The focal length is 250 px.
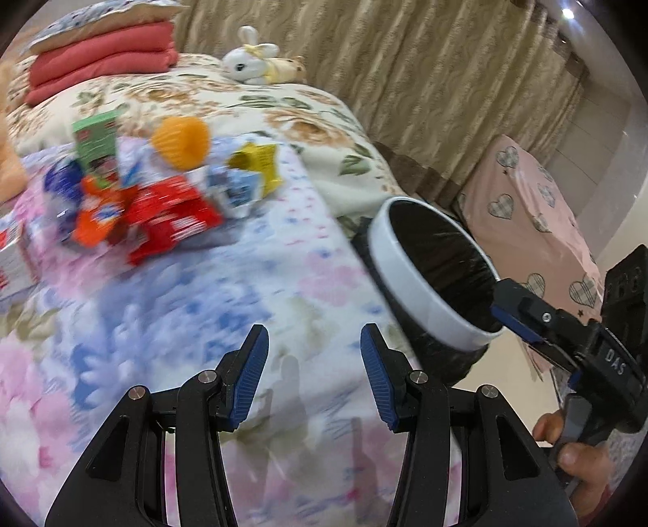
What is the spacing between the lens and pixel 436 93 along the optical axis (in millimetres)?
1173

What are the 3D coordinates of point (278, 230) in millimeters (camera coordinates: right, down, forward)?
(-32, -34, 234)

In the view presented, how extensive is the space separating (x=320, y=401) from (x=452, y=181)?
1.936m

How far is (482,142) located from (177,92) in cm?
186.4

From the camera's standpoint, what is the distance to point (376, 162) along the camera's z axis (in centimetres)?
45.7

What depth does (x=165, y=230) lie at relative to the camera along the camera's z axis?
0.140 m

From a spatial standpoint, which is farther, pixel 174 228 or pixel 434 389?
pixel 174 228

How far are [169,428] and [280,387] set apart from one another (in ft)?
0.278

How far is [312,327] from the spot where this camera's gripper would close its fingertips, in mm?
48

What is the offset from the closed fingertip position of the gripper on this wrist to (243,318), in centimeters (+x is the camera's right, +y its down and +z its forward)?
(-4.7, 0.1, 3.4)

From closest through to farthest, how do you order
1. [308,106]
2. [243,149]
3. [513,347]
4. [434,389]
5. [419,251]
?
1. [434,389]
2. [243,149]
3. [419,251]
4. [308,106]
5. [513,347]

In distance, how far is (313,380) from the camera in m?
0.149

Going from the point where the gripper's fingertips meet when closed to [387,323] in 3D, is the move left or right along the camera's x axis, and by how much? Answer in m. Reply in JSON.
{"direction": "right", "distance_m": 0.064}

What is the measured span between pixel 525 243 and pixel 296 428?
5.319 feet

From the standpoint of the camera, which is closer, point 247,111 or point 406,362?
point 406,362

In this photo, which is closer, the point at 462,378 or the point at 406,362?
the point at 406,362

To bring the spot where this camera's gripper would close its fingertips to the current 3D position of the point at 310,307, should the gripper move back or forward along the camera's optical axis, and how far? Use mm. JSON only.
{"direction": "forward", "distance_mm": 59}

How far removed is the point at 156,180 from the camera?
0.752 feet

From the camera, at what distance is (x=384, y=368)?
0.270 ft

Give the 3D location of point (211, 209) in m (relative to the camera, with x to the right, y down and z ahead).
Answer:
(-0.079, -0.044, 0.181)

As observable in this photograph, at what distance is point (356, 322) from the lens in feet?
0.625

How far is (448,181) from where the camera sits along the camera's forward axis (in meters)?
1.591

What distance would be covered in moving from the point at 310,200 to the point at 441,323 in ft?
0.638

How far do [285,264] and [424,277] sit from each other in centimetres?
26.2

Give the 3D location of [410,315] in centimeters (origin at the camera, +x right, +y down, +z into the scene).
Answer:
(8.4, 4.2, 20.0)

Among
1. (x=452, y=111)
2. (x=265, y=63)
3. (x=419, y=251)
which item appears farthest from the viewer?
(x=452, y=111)

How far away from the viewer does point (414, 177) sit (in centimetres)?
161.1
